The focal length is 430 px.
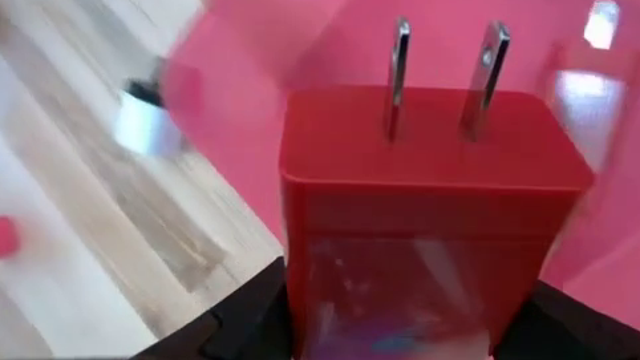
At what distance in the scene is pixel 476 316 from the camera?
7.6 centimetres

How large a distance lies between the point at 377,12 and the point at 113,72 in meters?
0.173

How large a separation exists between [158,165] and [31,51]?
132 millimetres

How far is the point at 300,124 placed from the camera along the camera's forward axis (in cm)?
6.7

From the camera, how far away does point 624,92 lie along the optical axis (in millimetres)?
167

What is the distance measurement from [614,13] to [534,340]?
0.508ft

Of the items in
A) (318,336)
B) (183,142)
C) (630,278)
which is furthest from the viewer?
(183,142)

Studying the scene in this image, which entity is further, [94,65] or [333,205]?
[94,65]

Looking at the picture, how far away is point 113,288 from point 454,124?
0.953ft

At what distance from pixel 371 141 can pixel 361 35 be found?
16.1cm

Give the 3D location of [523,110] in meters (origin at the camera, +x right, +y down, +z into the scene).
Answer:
(0.034, -0.012, 0.071)

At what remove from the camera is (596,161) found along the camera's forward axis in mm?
172

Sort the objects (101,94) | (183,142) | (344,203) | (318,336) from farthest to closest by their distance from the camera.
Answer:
(101,94) → (183,142) → (318,336) → (344,203)

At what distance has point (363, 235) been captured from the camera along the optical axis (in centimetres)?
6.4

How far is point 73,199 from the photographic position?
0.999ft

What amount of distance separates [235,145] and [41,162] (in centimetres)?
19.3

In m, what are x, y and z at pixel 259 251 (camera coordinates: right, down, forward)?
(-0.034, 0.041, 0.245)

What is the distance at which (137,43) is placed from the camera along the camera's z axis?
0.271 metres

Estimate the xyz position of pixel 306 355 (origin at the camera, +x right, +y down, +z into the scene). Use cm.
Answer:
(-0.3, 3.6, 8.7)

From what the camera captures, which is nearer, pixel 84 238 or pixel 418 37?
pixel 418 37

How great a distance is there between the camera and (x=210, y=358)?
59mm

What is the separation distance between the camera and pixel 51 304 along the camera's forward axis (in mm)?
323

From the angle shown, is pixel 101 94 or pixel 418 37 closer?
pixel 418 37
